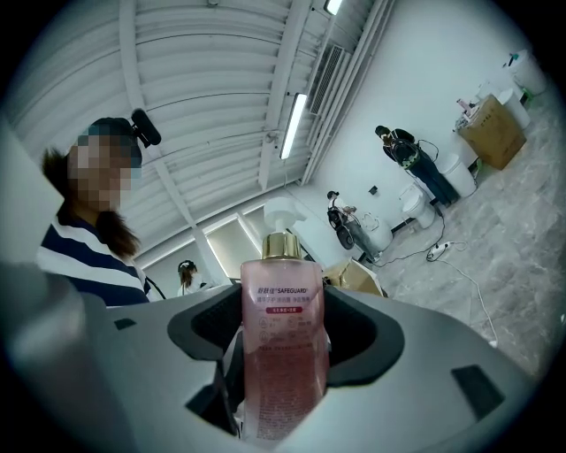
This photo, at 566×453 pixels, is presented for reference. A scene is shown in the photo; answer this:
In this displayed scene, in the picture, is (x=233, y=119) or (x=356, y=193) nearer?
(x=233, y=119)

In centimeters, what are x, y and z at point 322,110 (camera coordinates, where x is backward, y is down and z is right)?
(-201.6, -203.1, 71.9)

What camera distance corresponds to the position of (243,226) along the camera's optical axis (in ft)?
9.129

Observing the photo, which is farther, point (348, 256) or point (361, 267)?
point (348, 256)

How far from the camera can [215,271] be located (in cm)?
218.6

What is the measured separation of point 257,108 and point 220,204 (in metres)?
1.884

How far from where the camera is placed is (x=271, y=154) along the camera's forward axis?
90.60 inches

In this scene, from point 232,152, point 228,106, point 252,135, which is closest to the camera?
point 228,106

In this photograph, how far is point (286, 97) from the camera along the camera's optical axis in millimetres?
1670

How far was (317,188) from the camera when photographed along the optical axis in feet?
12.343

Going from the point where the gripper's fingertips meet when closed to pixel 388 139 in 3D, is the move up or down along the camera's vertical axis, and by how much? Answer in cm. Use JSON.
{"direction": "up", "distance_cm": 112.5}

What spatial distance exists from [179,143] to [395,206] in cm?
383.5

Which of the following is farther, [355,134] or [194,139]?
[355,134]

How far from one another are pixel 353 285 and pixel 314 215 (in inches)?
92.12

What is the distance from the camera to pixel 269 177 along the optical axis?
9.988 feet

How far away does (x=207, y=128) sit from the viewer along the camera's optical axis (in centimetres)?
143.0

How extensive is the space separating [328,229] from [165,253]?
3564mm

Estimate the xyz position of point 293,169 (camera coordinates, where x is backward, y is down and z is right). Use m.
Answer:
(-3.350, -1.318, 0.254)

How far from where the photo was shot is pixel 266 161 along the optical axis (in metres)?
2.434

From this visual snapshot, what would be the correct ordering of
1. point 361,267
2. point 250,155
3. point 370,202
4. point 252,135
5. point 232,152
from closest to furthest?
point 361,267 → point 252,135 → point 232,152 → point 250,155 → point 370,202

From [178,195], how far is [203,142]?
900 mm

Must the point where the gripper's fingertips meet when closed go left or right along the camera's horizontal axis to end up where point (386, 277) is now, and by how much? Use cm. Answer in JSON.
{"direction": "right", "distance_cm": 143.7}

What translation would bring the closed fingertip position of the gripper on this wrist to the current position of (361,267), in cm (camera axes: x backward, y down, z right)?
(-104.9, 40.7, 76.2)

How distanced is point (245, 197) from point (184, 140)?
5.398 ft

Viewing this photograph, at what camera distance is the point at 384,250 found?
225.6cm

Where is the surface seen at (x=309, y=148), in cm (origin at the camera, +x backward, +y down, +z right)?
(-300.8, -175.2, 62.5)

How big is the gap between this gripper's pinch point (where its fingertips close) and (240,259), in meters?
2.610
